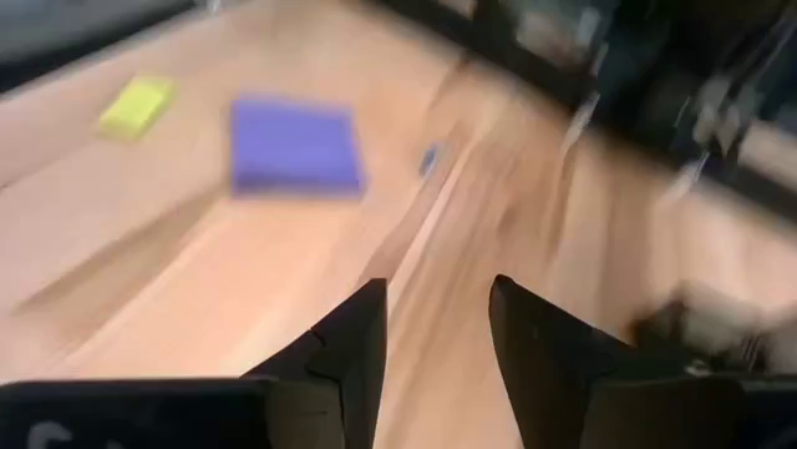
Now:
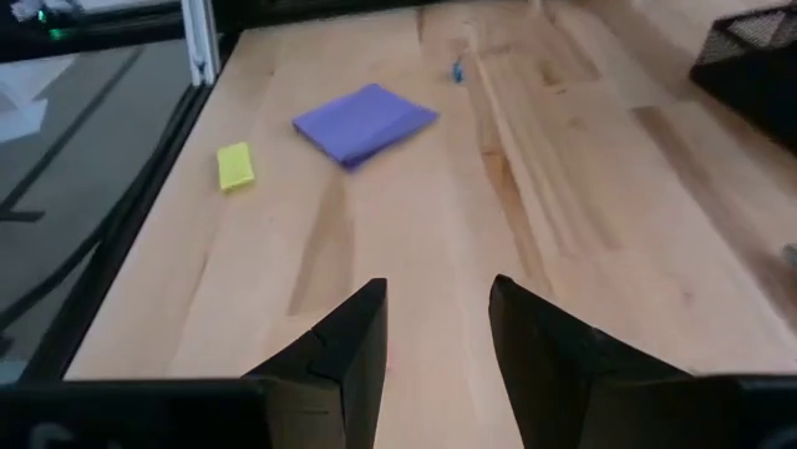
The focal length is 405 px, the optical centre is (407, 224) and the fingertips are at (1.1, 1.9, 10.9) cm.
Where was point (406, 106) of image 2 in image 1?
[348, 161]
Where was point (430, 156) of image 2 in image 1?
[320, 232]
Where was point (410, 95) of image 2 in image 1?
[367, 149]
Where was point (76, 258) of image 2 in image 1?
out of view
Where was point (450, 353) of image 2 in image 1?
out of view
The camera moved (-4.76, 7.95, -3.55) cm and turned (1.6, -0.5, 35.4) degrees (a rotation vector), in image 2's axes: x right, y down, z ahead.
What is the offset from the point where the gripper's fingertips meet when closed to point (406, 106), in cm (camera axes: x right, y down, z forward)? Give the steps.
Same point in image 1: (348, 161)
Lens distortion: small
Without the rotation = (348, 161) rotated by (-1.6, 0.5, -35.4) degrees = (329, 216)
Parallax in y = 216 - 106 = 110 px
Pixels from centre = 216 - 224 = -8 px
Depth = (focal length * move down - pixels from centre * move ahead) / parallax = (405 * 7.95 - (-8) * (-3.55)) / 110 = (3219.75 - 28.4) / 110 = 3191.35 / 110 = 29.0 cm
Right of the camera = (x - centre x) * depth / focal length = (406 - 407) * 29.0 / 405 = -0.1 cm
Down from the camera = (y - centre y) * depth / focal length = (106 - 224) * 29.0 / 405 = -8.4 cm
From the fingertips = (right, down, depth) - fingertips = (-0.1, -8.4, 29.0) - (1.1, 1.9, 10.9) = (-1.2, -10.3, 18.1) cm
Is that point where the fingertips would close? no
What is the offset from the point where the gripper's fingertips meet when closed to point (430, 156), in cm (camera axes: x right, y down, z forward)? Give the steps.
Same point in image 1: (320, 232)
Lens distortion: small
Without the rotation = (320, 232) rotated by (-1.6, 0.5, -35.4) degrees = (347, 291)
Parallax in y = 291 - 156 = 135 px
Pixels from centre = 291 - 224 = 67 px
Depth = (focal length * move down - pixels from centre * move ahead) / parallax = (405 * 7.95 - 67 * (-3.55)) / 135 = (3219.75 - (-237.85)) / 135 = 3457.6 / 135 = 25.6 cm
Right of the camera = (x - centre x) * depth / focal length = (430 - 407) * 25.6 / 405 = 1.5 cm
Down from the camera = (y - centre y) * depth / focal length = (156 - 224) * 25.6 / 405 = -4.3 cm
From the fingertips = (right, down, depth) - fingertips = (1.5, -4.3, 25.6) - (1.1, 1.9, 10.9) = (0.4, -6.2, 14.7) cm
Is that point where the fingertips would close? no
